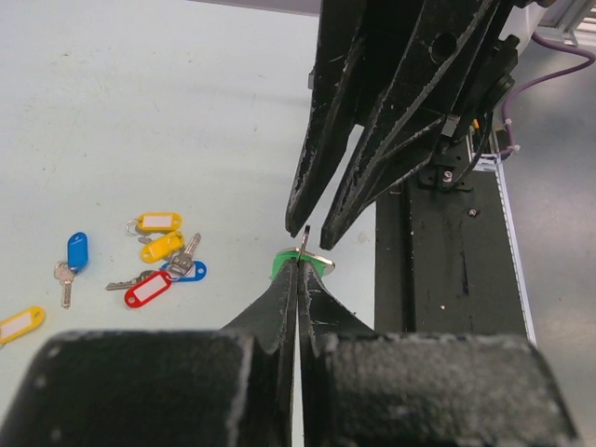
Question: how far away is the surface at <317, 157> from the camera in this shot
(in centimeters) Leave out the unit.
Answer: 14.0

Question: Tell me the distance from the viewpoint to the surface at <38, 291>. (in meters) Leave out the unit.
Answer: 0.366

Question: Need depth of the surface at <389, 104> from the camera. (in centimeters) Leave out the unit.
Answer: 13.1

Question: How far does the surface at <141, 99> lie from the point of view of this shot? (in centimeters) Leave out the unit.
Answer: 50.4

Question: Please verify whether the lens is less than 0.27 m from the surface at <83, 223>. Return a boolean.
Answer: false

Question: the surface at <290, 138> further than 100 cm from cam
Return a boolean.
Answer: false

